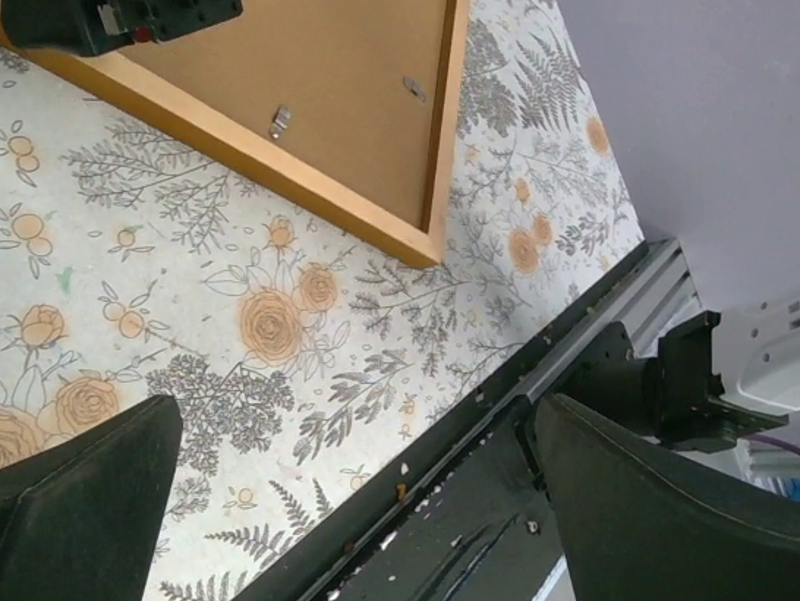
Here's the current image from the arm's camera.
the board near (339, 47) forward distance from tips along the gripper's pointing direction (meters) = 0.317
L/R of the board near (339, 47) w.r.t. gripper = left
